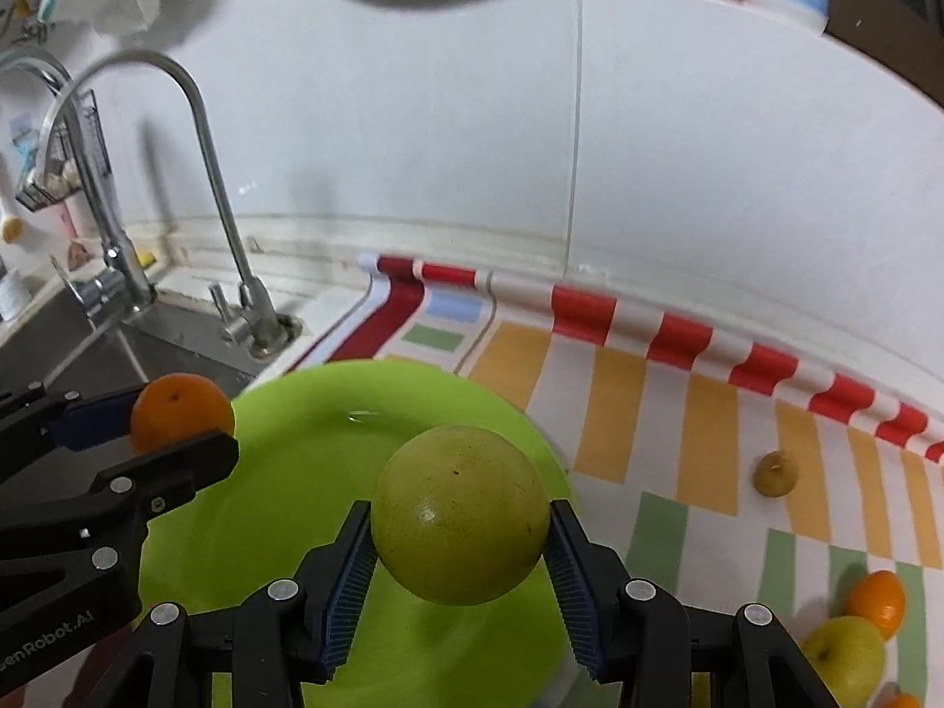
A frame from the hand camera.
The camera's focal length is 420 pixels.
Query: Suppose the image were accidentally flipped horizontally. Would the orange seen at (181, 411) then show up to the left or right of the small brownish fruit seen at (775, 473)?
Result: right
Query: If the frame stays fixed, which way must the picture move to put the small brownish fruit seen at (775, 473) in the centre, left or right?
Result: left
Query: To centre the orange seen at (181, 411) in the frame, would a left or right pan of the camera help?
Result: left
